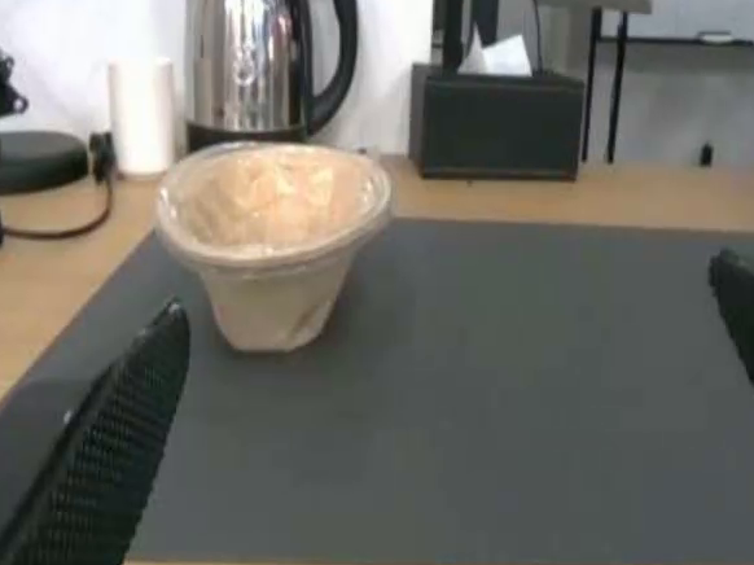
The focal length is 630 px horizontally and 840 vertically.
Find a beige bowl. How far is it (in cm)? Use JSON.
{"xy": [271, 220], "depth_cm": 47.2}
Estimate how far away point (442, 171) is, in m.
0.76
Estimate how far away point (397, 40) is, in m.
0.85
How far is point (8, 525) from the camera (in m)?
0.07
